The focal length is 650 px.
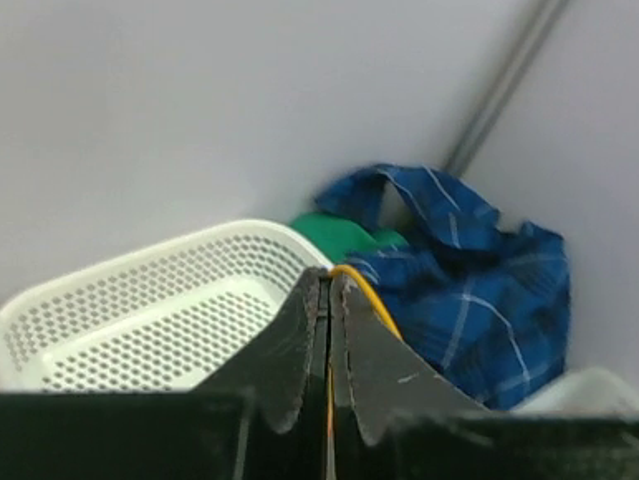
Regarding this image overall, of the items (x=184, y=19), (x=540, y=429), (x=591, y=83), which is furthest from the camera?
(x=591, y=83)

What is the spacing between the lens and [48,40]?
0.464m

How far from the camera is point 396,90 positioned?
74.9 centimetres

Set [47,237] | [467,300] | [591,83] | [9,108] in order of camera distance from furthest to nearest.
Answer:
[591,83]
[467,300]
[47,237]
[9,108]

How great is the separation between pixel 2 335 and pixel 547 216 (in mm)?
650

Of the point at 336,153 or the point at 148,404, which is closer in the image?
the point at 148,404

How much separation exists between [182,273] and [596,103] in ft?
1.741

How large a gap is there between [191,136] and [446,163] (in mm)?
444

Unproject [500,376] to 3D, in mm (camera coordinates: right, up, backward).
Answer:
(210, -157, -755)

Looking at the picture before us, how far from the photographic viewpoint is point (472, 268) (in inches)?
31.38

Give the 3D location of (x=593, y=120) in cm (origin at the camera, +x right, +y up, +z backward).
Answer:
(33.5, 14.7, -77.6)

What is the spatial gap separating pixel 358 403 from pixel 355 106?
67.2 cm

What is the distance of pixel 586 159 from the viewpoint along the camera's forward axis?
792 millimetres

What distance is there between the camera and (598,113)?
77.0cm

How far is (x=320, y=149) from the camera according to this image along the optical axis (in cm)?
74.4

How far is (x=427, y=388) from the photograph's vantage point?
82 millimetres

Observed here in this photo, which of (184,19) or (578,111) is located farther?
(578,111)

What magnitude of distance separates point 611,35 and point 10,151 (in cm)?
65.4

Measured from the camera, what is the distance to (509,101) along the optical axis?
853mm

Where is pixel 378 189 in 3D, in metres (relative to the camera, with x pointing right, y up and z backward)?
(0.074, 0.064, -0.815)

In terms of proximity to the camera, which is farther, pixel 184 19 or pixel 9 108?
pixel 184 19

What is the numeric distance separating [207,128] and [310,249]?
0.645ft

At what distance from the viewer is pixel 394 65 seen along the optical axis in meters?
0.714
